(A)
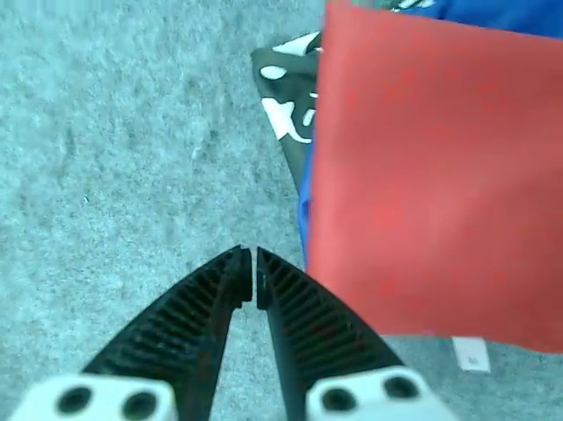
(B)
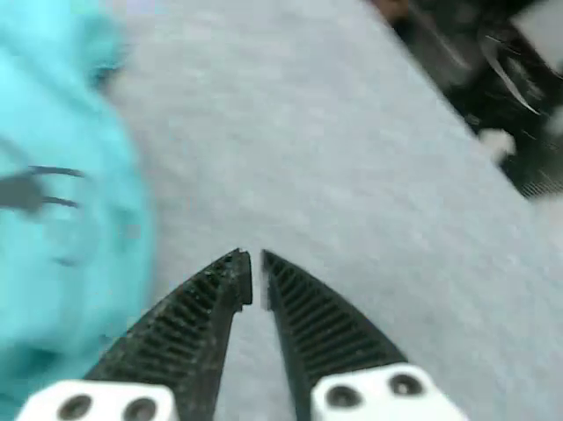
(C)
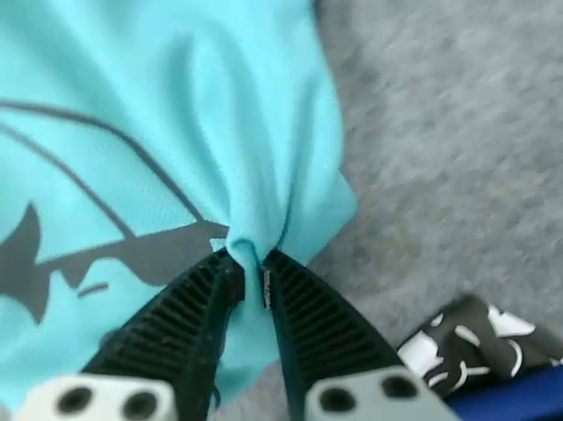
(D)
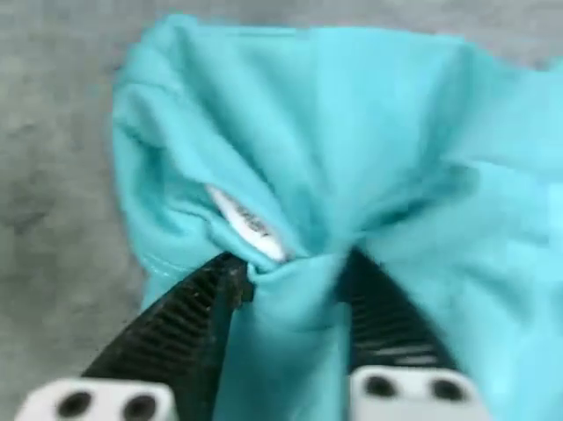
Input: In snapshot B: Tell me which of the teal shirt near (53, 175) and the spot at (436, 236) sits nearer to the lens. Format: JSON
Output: {"estimate": "teal shirt near (53, 175)"}
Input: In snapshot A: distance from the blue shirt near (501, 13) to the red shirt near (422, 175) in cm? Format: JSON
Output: {"estimate_cm": 8.4}
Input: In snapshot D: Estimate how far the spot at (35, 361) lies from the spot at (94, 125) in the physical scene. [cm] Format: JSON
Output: {"estimate_cm": 8.3}
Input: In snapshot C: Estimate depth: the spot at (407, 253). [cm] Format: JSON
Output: {"estimate_cm": 16.2}
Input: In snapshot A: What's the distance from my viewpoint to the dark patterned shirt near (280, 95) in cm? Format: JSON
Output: {"estimate_cm": 21.0}
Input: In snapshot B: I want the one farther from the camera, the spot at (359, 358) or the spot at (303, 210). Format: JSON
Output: {"estimate": "spot at (303, 210)"}
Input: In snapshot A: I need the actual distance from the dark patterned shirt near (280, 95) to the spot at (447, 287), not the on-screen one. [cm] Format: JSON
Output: {"estimate_cm": 12.7}
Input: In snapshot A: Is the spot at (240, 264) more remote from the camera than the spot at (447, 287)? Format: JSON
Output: {"estimate": false}
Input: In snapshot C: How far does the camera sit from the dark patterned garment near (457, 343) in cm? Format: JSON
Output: {"estimate_cm": 16.5}
